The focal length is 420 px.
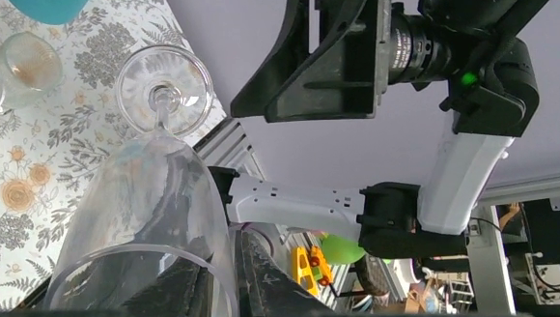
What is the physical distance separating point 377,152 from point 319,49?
2.024ft

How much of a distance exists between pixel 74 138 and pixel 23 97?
0.14 meters

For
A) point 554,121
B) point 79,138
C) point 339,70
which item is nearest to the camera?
point 339,70

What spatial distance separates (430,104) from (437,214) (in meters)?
0.33

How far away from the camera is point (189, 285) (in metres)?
0.09

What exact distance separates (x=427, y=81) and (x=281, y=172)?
2.070ft

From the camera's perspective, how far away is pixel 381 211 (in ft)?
1.90

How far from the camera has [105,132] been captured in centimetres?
63.4

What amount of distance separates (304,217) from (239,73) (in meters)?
0.42

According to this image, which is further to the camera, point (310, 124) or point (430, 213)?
point (310, 124)

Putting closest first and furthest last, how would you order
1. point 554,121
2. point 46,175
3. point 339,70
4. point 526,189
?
point 339,70 < point 46,175 < point 554,121 < point 526,189

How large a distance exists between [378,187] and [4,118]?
50.9cm

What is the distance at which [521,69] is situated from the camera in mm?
384

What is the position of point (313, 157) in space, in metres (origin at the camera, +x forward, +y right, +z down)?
(0.942, 0.071, -0.002)

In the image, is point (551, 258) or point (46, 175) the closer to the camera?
point (46, 175)

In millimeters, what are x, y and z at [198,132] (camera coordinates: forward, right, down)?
(827, -165, -51)

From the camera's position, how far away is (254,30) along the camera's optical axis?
2.766 feet

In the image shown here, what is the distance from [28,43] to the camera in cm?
43.8

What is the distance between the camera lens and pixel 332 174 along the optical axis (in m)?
0.95

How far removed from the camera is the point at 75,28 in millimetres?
635

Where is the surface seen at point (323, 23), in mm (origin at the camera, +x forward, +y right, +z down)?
(378, 37, -117)

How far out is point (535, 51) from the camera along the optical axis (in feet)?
2.28

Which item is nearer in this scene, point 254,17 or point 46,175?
point 46,175
